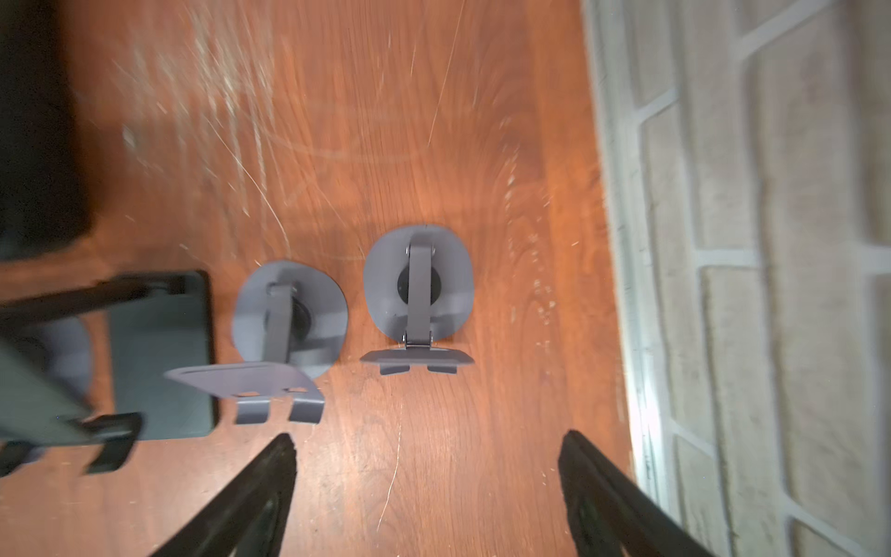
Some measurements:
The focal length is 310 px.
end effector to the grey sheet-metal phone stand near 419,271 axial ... 132 mm
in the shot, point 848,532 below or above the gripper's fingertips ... Below
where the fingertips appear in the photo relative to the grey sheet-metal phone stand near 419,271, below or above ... Below
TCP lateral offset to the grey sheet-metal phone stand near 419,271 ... Left: 9 mm
